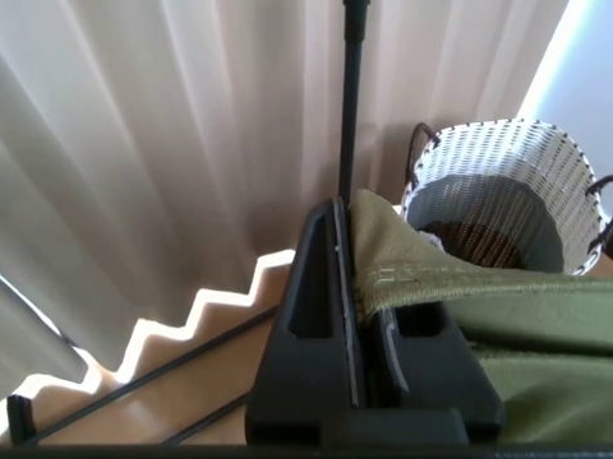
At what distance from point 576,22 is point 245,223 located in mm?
977

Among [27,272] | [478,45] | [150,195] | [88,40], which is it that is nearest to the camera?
[88,40]

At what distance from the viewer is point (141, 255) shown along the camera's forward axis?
82.8 cm

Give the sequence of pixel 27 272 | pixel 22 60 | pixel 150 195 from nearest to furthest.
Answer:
1. pixel 22 60
2. pixel 27 272
3. pixel 150 195

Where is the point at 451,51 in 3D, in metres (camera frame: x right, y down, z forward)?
(0.326, -0.401, 0.926)

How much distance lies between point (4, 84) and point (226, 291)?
701 mm

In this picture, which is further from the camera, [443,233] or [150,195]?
[443,233]

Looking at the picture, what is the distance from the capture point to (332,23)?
0.694 metres

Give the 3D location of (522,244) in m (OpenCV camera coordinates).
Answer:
(0.523, 0.035, 0.992)

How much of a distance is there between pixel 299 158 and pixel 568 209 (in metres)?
0.559

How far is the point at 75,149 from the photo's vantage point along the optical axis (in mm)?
618

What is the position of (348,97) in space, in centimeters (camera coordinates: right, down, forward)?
(6.0, -19.0, 59.6)

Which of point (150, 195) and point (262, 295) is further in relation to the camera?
point (262, 295)

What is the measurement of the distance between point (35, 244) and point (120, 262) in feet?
0.533

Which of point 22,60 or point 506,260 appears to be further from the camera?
point 506,260

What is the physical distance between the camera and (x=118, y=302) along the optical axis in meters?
0.936

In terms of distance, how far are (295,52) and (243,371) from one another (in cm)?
72.0

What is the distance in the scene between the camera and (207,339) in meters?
1.055

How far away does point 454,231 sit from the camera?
1095 mm

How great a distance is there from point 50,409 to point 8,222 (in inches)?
21.51

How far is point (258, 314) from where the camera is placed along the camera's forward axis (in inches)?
43.27

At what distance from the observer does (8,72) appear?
50.8cm

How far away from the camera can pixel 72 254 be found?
0.773 m
